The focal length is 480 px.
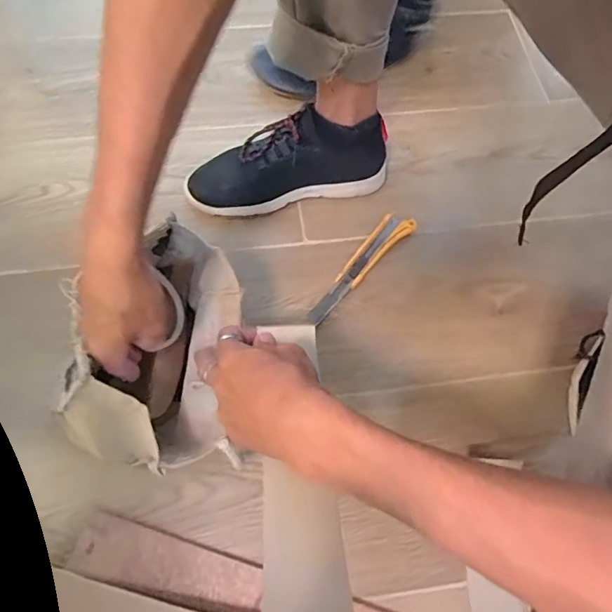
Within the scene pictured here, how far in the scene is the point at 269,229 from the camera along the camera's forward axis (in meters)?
0.632

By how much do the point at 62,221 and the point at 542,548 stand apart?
0.632m

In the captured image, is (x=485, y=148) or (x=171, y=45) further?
(x=485, y=148)

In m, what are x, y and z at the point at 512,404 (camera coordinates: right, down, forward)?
(0.242, 0.116, 0.558)

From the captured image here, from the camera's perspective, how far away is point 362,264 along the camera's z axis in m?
0.600

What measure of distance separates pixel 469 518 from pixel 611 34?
322mm

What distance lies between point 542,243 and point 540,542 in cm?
50.9

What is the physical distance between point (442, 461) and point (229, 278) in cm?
29.1

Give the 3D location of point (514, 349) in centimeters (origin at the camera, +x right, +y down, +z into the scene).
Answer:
(25.4, 5.4, 58.2)

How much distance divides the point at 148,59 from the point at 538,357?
528 mm

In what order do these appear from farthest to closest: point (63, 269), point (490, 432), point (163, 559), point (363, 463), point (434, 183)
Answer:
point (434, 183)
point (63, 269)
point (490, 432)
point (163, 559)
point (363, 463)

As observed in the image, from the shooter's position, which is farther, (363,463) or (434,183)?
(434,183)

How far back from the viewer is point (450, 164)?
68.1cm

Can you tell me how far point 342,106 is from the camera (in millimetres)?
541

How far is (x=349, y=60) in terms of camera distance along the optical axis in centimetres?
45.6

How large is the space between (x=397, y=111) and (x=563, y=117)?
245mm

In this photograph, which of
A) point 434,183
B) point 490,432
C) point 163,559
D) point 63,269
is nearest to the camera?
point 163,559

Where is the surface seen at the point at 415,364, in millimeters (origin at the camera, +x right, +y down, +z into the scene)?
(131, 70, 568)

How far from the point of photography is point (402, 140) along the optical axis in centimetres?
70.0

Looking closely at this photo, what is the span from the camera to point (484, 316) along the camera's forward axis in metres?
0.600

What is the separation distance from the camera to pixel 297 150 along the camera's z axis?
58.0 centimetres

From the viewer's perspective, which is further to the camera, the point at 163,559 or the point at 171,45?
the point at 163,559

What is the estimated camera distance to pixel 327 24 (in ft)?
1.419
